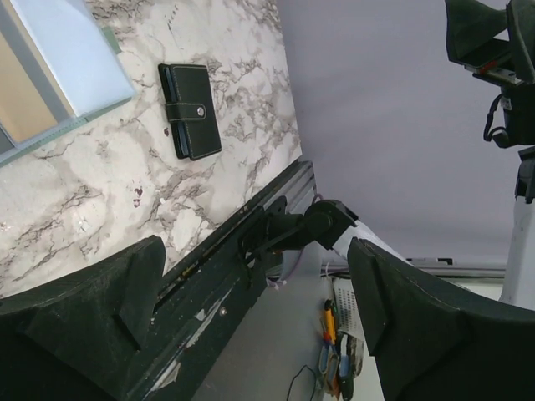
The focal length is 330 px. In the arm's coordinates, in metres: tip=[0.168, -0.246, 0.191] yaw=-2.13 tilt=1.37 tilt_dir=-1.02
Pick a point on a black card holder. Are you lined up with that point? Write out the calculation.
Black card holder: pixel (186, 88)
Where the gripper would land if lowered vertically: (22, 252)
Offset right in the image: about 0.128 m
Offset up in the image: about 0.185 m
Image right, in the arm's axes = (cos(yaw), sin(yaw)) = (cos(-2.13), sin(-2.13)) = (-0.531, -0.848)
Image up, in the arm's axes = (-sin(yaw), cos(yaw)) = (0.848, -0.531)
Move = offset right * image right + offset up * image up = 0.128 * (-0.531, -0.848) + 0.185 * (0.848, -0.531) = (0.089, -0.207) m
Goal = tip + move = (0.168, -0.246) + (0.089, -0.207) = (0.257, -0.453) m
Length of the move = sqrt(0.089^2 + (-0.207)^2) = 0.225 m
Lined up (within 0.02 m)? 0.225 >= 0.02, so no
